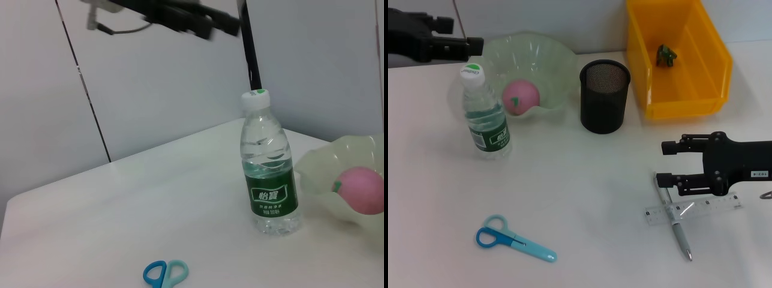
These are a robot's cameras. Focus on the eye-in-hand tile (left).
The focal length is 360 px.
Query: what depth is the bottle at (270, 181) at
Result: About 42.4 centimetres
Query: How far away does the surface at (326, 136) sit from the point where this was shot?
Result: About 73.8 centimetres
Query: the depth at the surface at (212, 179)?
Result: About 64.3 centimetres
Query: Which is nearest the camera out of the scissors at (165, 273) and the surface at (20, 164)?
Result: The scissors at (165, 273)
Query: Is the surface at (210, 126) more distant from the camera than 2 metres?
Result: No
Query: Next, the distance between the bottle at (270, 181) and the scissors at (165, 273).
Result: About 16.3 centimetres
